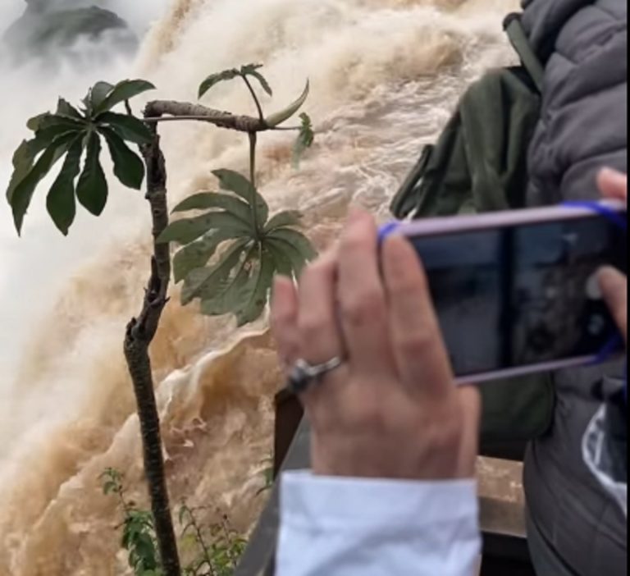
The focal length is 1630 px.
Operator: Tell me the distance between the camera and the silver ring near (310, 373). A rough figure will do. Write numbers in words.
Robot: seventy-seven centimetres
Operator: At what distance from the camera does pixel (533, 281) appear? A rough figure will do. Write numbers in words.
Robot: eighty-two centimetres
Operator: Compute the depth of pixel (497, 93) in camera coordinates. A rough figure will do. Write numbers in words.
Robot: one hundred three centimetres
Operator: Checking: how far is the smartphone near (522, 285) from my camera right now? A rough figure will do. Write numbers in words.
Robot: eighty-one centimetres
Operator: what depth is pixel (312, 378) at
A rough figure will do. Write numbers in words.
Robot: seventy-seven centimetres
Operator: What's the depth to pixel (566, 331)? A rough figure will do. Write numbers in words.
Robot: eighty-two centimetres
